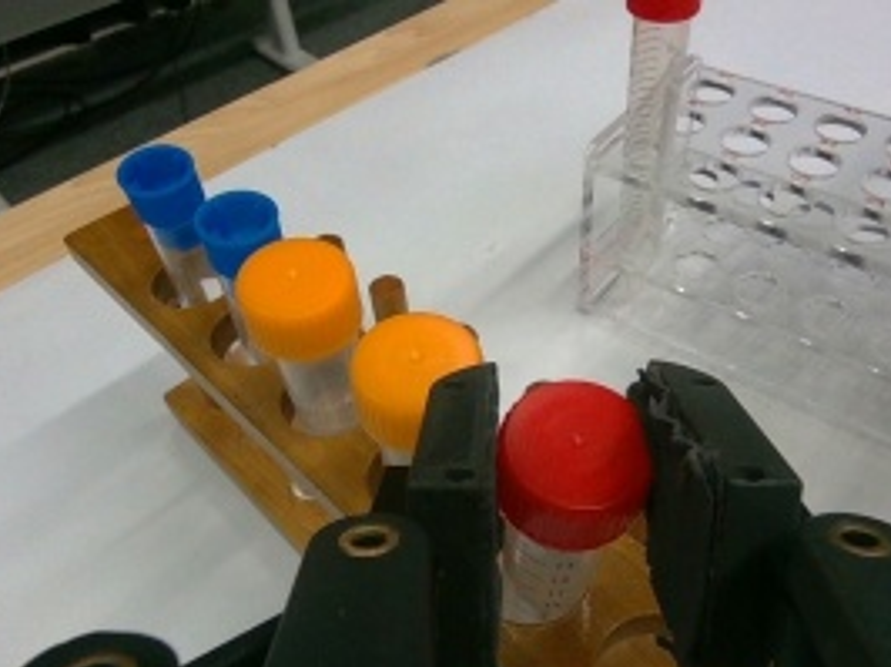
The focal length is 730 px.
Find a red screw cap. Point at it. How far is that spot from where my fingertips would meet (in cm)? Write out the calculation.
Where the fingertips would meet: pixel (564, 451), depth ≈ 11.4 cm
Red screw cap: pixel (574, 460), depth ≈ 8.3 cm
Forward = object depth - fingertip depth = 8.3 - 11.4 = -3.1 cm
Right of the fingertips ≈ -0.1 cm
Down from the fingertips ≈ -0.1 cm
Distance = √(forward² + right² + down²) = √((-3.1)² + (-0.1)² + (-0.1)²) = 3.1 cm
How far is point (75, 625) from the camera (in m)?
0.22
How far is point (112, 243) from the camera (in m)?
0.20
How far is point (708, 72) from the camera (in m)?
0.27
